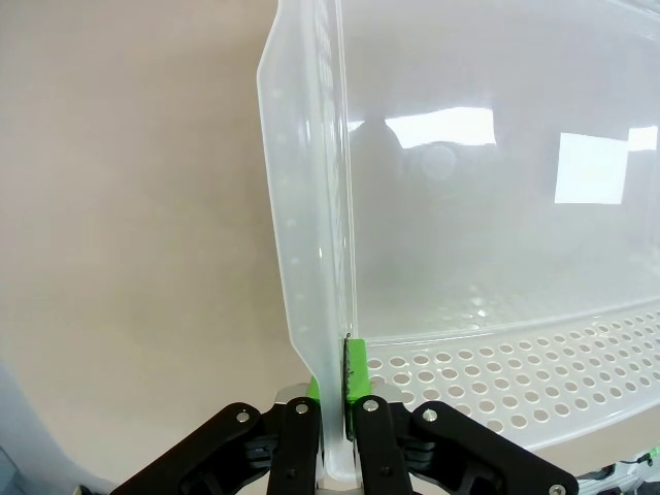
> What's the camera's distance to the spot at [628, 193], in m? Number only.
0.17
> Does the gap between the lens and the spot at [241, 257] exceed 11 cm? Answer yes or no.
Yes
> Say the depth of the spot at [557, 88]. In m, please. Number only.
0.14
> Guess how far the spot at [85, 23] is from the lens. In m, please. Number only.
0.14
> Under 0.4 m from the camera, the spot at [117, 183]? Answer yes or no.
Yes
